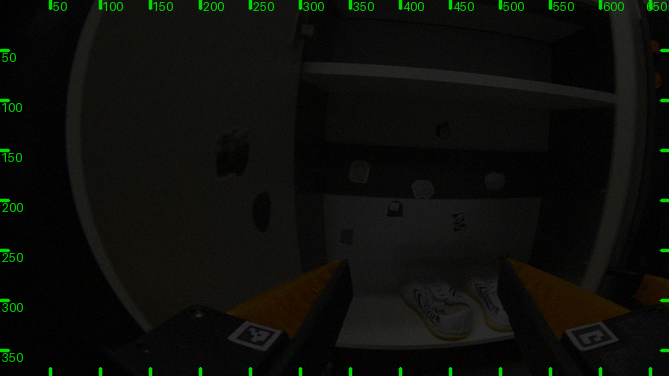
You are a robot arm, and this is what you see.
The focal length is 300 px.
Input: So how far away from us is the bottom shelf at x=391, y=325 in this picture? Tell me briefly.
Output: Close to 456 mm.
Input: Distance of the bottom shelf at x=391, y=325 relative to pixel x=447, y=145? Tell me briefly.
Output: It comes to 407 mm.
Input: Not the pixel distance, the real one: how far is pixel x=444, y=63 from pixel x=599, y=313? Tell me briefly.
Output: It comes to 579 mm.
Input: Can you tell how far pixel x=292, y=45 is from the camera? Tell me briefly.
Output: It's roughly 259 mm from the lens.
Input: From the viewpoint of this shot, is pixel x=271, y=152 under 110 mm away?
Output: no
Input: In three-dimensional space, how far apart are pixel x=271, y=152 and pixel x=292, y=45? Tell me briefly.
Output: Roughly 121 mm in a straight line.
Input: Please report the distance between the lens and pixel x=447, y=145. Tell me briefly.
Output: Roughly 548 mm from the viewpoint.
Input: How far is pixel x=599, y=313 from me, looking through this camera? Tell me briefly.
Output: The depth is 66 mm.
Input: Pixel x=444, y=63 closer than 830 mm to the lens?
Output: yes
